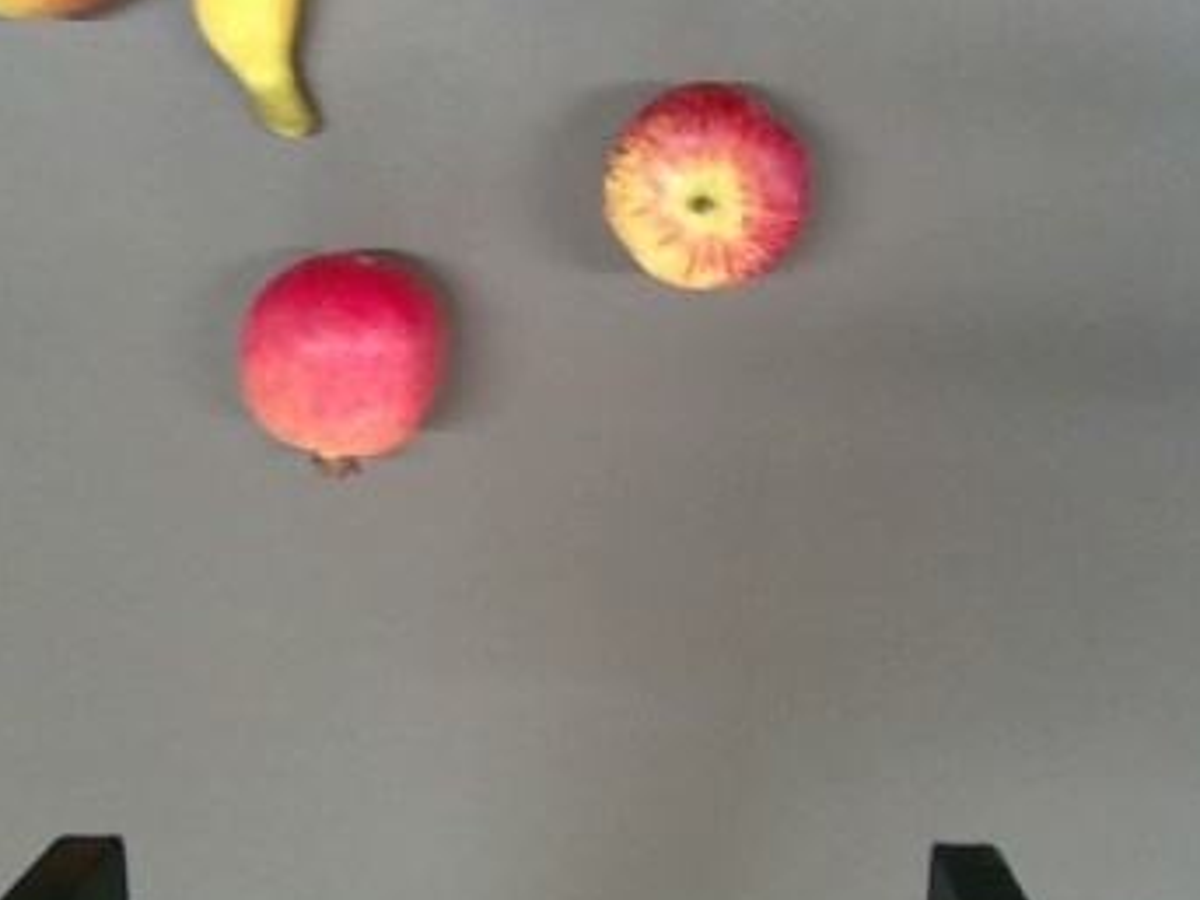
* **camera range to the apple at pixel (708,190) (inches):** 18.8
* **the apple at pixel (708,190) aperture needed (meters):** 0.072
